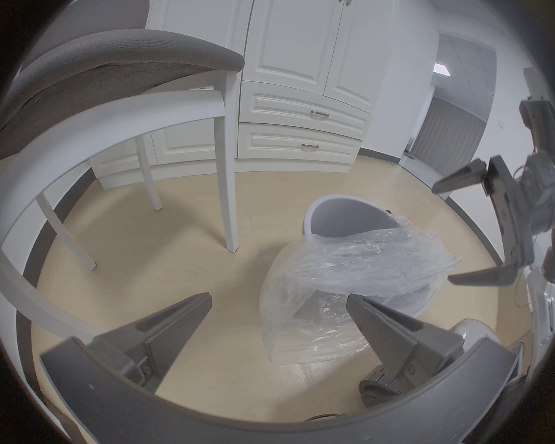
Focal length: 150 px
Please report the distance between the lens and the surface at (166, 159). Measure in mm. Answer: It's about 578 mm away.
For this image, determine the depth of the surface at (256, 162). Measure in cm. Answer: Approximately 77.4 cm.
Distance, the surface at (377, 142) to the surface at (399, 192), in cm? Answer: Somewhere around 93.0 cm.
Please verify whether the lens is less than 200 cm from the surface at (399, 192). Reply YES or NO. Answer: YES.
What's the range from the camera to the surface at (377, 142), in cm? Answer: That's 151.5 cm.
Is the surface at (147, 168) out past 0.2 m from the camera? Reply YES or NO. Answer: YES.
